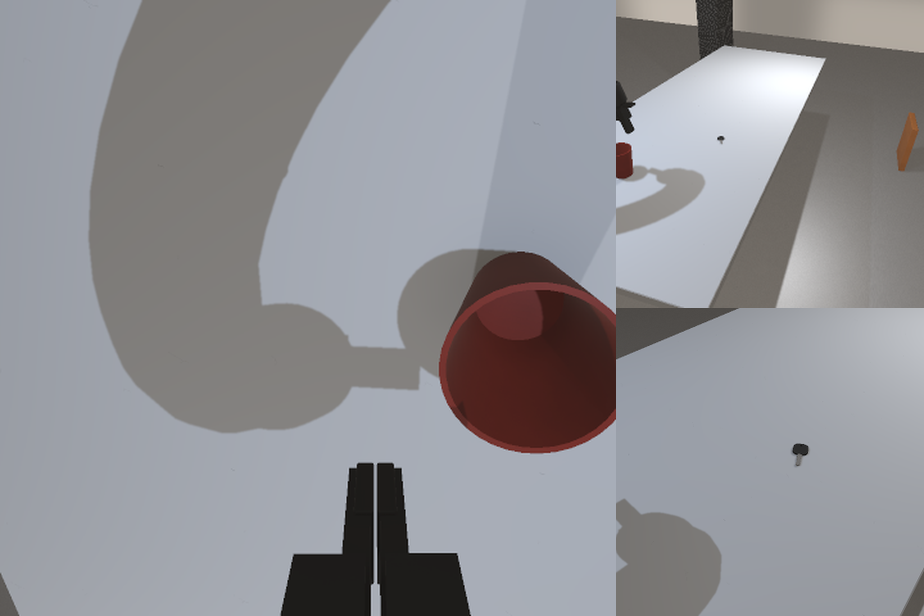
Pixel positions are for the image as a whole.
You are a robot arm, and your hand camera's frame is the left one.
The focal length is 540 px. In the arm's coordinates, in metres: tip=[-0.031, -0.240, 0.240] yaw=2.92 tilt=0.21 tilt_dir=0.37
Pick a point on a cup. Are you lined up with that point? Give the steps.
Cup: at (536, 358)
Where the gripper would land: (423, 313)
Offset right in the picture ≈ 0.065 m
Offset up in the picture ≈ -0.012 m
Picture right, in the arm's axes = (cos(yaw), sin(yaw)) = (cos(2.92), sin(2.92)) = (-0.976, 0.220)
Picture up, in the arm's axes = (-sin(yaw), cos(yaw)) = (-0.220, -0.976)
Move = offset right * picture right + offset up * picture up = 0.065 * (-0.976, 0.220) + (-0.012) * (-0.220, -0.976) = (-0.061, 0.026) m
Target = tip + move = (-0.031, -0.240) + (-0.061, 0.026) = (-0.092, -0.214) m
Distance to move = sqrt((-0.061)^2 + 0.026^2) = 0.066 m
Lined up (within 0.02 m)? 0.066 >= 0.02, so no
